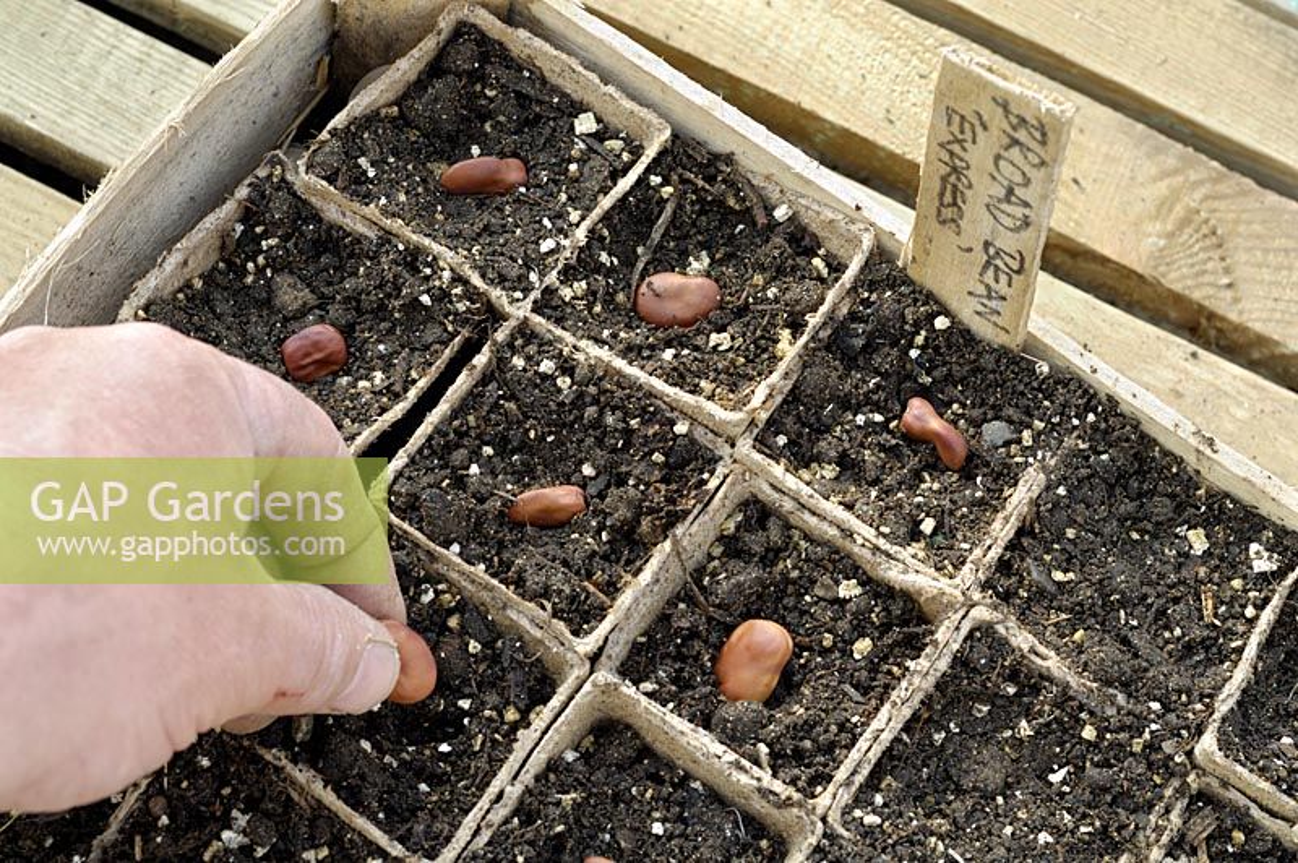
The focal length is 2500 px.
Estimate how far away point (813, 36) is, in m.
0.638
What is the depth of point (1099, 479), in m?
0.548
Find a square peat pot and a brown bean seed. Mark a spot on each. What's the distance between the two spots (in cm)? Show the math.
Square peat pot: at (310, 286), depth ≈ 56.8 cm
Brown bean seed: at (675, 299), depth ≈ 56.3 cm
Gap across the image ≈ 8.3 cm
Depth gap = 56.8 − 56.3 = 0.5 cm
Distance = √(gap across the image² + depth gap²) = √(8.3² + 0.5²) = 8.3 cm
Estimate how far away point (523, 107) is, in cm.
58.9
